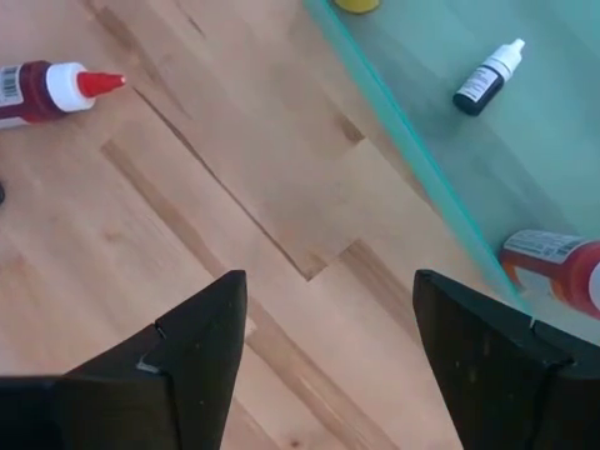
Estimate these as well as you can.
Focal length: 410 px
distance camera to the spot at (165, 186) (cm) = 26
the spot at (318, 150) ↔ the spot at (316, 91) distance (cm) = 4
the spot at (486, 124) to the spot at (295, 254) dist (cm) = 14
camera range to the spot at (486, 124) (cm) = 25
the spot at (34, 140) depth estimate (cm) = 27
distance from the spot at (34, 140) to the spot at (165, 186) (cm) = 9
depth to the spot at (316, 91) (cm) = 25
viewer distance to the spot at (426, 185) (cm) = 25
